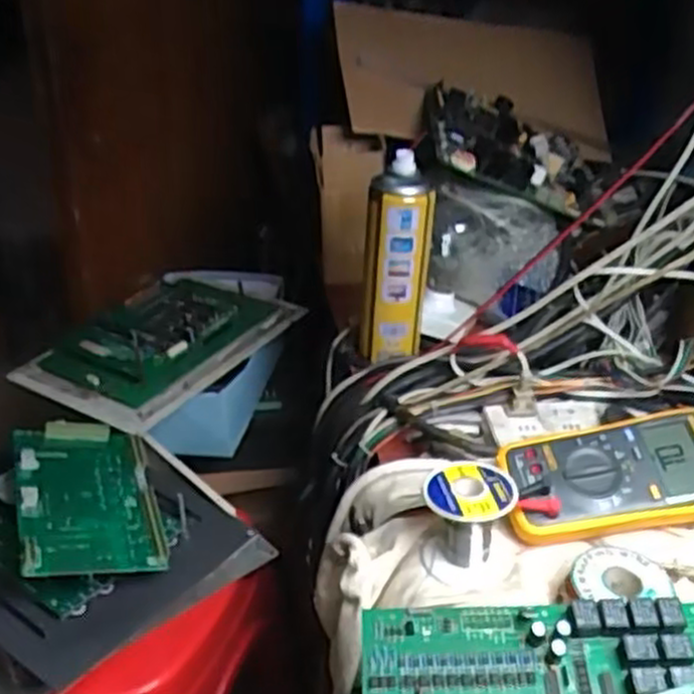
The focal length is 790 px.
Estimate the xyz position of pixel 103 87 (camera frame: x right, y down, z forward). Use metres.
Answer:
(-0.360, -0.385, 1.199)

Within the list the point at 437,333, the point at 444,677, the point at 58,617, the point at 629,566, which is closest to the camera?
the point at 444,677

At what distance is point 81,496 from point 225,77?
73.5cm

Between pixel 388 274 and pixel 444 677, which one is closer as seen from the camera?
pixel 444 677

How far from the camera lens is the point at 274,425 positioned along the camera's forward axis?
1049 mm

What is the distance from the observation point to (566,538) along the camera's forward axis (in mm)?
577

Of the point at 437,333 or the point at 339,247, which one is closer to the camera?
the point at 437,333

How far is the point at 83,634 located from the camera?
678 millimetres

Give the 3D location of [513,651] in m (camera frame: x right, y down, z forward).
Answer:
(0.099, 0.182, 0.462)

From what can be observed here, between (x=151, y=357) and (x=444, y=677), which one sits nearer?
(x=444, y=677)

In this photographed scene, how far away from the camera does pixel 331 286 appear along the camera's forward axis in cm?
97.3

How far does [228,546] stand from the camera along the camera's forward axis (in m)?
0.763

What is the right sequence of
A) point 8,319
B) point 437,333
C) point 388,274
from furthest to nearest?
point 8,319, point 437,333, point 388,274

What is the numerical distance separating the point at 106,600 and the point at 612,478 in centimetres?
44.8

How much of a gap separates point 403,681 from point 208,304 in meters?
0.665

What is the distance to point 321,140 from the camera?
39.37 inches

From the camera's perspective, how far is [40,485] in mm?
744

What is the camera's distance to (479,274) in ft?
2.875

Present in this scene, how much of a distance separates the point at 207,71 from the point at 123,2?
0.197 m

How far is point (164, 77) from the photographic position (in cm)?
119.4

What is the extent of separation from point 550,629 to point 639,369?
338mm

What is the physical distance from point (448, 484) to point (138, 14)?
2.741 feet

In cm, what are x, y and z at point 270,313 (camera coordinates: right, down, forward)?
(-9.9, -4.4, 103.0)
